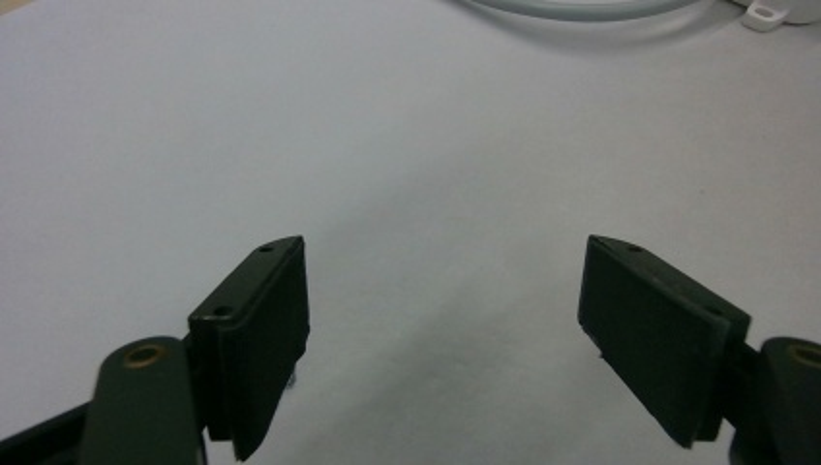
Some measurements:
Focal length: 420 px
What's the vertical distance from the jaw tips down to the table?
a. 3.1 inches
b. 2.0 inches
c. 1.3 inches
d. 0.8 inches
c.
